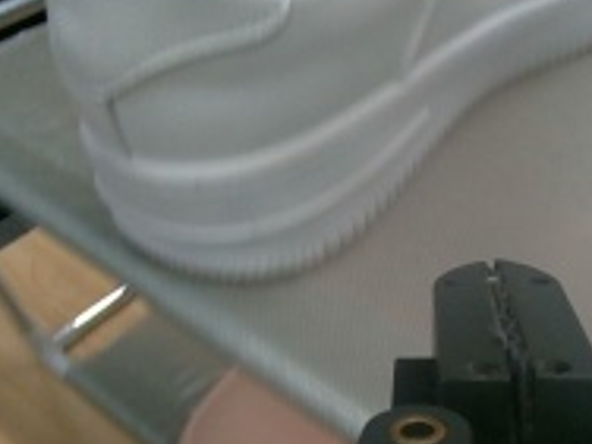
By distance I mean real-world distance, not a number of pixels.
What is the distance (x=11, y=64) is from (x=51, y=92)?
0.118 feet

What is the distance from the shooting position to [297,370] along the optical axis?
0.540 feet

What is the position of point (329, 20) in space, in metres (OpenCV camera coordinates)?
(0.009, -0.047, 0.165)

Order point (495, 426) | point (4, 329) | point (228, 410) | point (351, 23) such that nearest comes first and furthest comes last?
point (495, 426), point (351, 23), point (228, 410), point (4, 329)

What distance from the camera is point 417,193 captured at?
21.2cm

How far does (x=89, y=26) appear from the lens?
0.167 meters

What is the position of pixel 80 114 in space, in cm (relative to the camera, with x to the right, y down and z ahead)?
(-5.1, -2.6, 18.5)

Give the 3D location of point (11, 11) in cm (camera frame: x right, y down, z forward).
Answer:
(-12.6, -9.5, 35.2)

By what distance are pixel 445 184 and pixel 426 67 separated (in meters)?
0.037

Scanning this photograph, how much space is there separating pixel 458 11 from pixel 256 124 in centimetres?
7.5

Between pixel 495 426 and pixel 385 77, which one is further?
pixel 385 77

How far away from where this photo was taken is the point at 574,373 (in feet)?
0.242

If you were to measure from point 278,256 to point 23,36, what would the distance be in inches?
8.12

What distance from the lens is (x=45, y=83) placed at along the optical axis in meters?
0.301

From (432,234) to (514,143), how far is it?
2.06 inches

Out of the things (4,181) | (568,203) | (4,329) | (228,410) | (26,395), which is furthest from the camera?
(4,329)

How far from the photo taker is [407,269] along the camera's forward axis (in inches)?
7.44

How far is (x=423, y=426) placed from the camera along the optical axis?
0.234 feet

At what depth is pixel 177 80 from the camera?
0.165m

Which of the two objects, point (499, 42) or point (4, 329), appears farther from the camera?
point (4, 329)

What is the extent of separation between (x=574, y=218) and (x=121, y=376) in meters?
0.304

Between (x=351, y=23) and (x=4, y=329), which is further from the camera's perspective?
(x=4, y=329)

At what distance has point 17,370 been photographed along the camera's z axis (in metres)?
0.443
